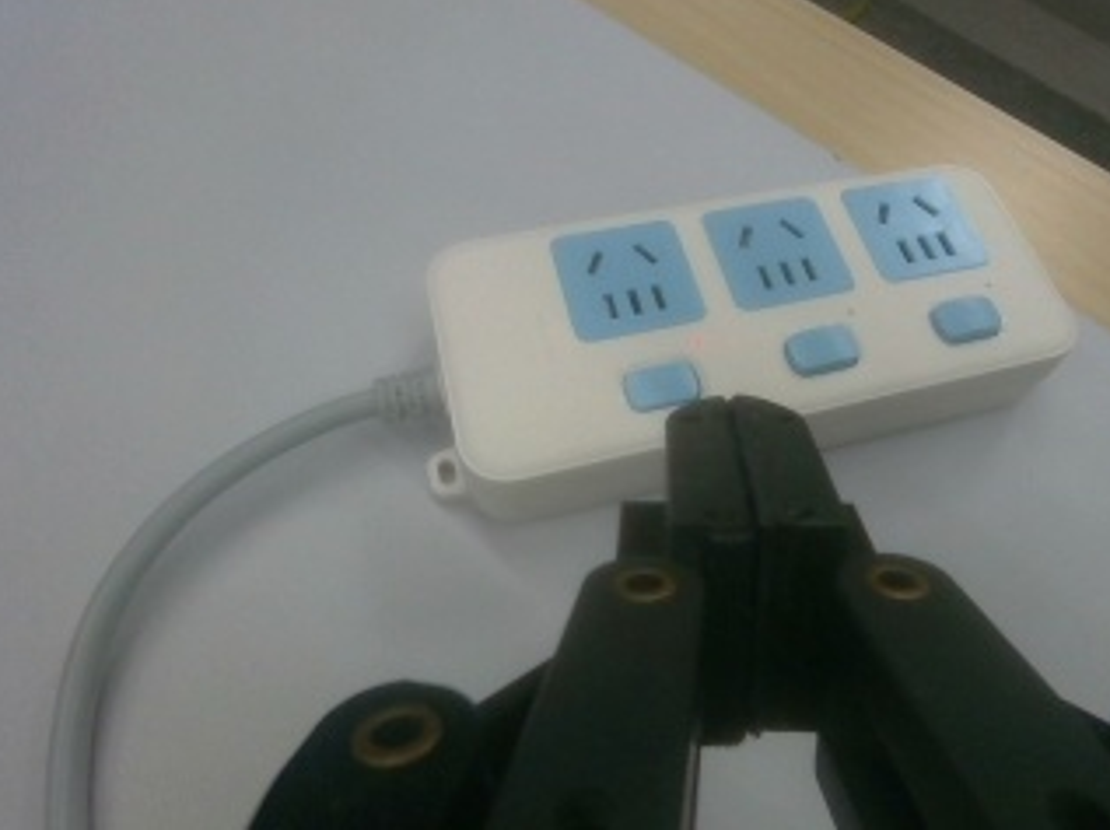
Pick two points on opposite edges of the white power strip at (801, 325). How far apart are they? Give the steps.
Physical size ≈ 16.4 cm
Edge pixels: (447, 388), (1047, 282)
Apparent size = √((1047 - 447)² + (388 - 282)²) = 609 px
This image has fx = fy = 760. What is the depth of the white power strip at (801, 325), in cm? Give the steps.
Depth = focal length · physical size / apparent size = 760 · 16.4 / 609 = 20.5 cm
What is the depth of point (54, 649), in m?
0.173
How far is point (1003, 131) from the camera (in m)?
0.319
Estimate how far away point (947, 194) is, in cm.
22.4
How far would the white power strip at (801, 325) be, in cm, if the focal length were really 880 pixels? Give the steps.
Depth = focal length · physical size / apparent size = 880 · 16.4 / 609 = 23.7 cm
